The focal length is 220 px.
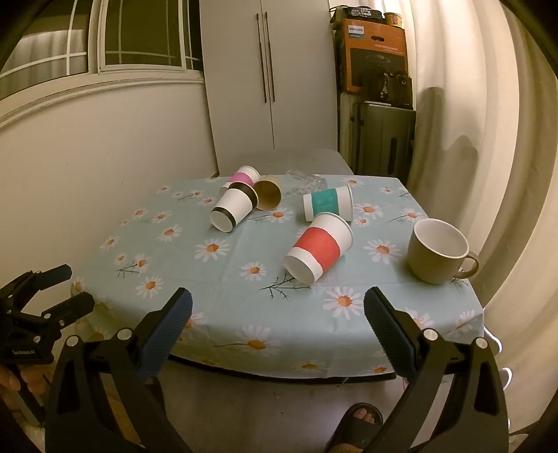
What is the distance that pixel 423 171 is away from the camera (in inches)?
34.85

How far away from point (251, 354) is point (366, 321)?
158mm

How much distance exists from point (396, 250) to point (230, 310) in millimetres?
285

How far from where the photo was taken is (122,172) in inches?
30.05

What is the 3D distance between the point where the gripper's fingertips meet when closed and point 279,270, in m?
0.196

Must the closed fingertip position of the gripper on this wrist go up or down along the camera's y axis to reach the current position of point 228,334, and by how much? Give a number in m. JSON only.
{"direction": "down", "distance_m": 0.095}

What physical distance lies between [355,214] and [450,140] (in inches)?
29.48

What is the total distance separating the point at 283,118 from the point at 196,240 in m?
1.382

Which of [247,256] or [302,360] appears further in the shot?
[247,256]

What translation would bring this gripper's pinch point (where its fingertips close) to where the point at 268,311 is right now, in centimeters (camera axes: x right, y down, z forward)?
(-1.1, 6.6, 13.4)

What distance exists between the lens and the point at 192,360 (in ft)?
1.083

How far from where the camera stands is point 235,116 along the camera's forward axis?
147.8 cm

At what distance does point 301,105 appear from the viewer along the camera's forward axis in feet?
4.519

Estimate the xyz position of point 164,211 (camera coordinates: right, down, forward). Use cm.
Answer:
(-30.0, -5.4, 52.0)

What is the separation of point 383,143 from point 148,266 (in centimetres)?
119.3

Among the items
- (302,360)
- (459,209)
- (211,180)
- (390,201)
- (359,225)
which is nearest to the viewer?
(302,360)

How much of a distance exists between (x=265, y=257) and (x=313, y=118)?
142.7 centimetres

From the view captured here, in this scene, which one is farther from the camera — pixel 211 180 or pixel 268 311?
pixel 211 180

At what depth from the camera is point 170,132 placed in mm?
1082

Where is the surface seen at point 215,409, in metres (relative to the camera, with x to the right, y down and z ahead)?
(-0.172, 0.503, 0.431)

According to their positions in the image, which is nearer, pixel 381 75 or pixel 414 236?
pixel 414 236

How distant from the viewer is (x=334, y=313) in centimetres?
25.0

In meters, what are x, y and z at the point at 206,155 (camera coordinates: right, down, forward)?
(-0.563, -0.615, 1.600)

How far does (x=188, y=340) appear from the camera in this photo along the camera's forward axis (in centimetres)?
27.0

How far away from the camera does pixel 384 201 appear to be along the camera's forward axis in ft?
1.539

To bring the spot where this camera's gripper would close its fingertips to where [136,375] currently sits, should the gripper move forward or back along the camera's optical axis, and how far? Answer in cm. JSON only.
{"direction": "back", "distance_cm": 8.5}

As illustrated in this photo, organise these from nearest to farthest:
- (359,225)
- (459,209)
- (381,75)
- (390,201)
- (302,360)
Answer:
(302,360) → (359,225) → (390,201) → (459,209) → (381,75)
